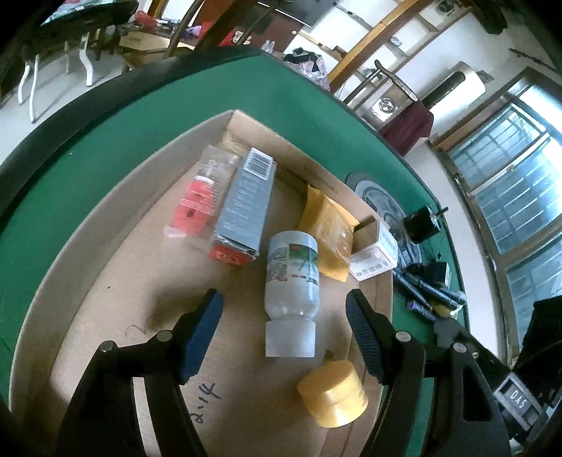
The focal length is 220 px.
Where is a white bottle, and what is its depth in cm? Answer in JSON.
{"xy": [293, 277], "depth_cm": 11.0}
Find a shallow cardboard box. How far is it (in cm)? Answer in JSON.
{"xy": [105, 225], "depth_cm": 7.3}
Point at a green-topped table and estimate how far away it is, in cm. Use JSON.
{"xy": [147, 116], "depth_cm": 14.0}
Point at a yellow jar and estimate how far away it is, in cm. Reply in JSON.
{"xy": [332, 393], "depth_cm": 9.1}
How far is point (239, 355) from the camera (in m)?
0.103
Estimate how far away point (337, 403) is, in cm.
9.0
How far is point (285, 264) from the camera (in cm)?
11.5
